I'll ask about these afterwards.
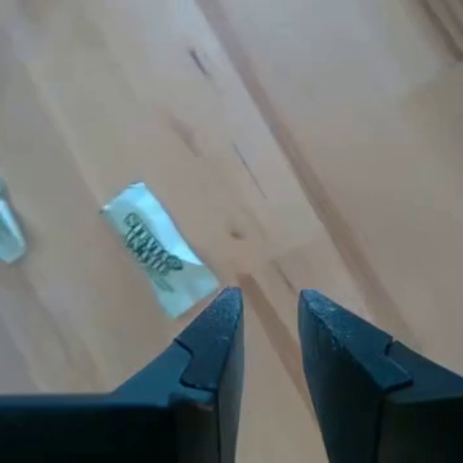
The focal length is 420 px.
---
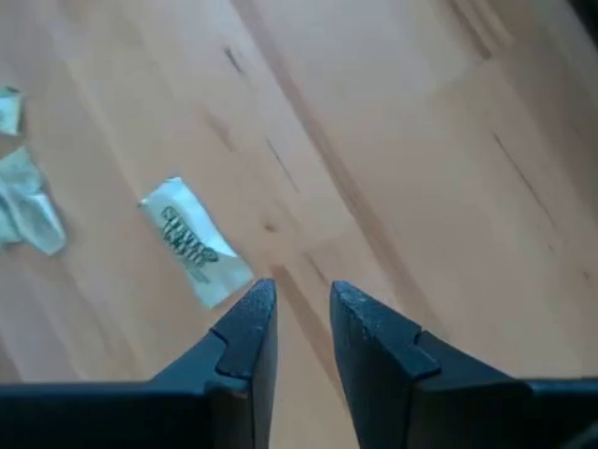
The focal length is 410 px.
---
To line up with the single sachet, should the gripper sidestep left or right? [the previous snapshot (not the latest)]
left
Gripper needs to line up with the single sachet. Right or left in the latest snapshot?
left
